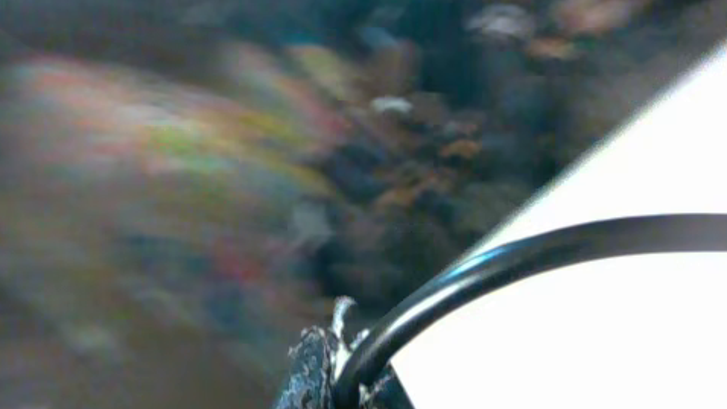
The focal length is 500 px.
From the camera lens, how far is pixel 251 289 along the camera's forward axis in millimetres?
1790

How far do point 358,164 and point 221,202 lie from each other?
77.5 centimetres

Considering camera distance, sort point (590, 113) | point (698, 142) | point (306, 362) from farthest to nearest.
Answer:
point (590, 113) → point (698, 142) → point (306, 362)

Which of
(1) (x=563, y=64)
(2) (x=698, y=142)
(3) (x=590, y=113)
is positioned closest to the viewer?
(2) (x=698, y=142)

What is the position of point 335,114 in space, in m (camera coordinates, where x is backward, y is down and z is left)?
(-2.681, -0.488, 0.157)

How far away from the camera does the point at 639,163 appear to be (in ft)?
1.07

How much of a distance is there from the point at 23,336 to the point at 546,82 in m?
2.15

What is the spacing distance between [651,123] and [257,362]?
150.0 cm

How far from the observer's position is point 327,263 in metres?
2.26

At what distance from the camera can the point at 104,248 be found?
144.6cm

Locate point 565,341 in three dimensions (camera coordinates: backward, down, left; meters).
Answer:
(-0.352, 0.095, -0.139)

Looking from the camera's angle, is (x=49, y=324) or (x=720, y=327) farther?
(x=49, y=324)

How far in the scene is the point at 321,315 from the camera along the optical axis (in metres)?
1.98

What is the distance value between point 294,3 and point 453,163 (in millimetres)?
1239

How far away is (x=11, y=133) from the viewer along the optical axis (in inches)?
57.08

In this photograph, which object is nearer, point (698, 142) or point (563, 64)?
point (698, 142)

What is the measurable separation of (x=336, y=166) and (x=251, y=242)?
29.07 inches

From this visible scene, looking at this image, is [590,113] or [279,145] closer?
[590,113]

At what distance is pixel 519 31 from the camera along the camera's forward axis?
2435 millimetres

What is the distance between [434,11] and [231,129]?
1332 mm

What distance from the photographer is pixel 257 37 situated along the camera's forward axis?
100.61 inches

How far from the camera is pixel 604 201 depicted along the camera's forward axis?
13.20 inches

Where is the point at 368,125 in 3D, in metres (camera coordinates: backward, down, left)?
(-2.562, -0.409, -0.024)
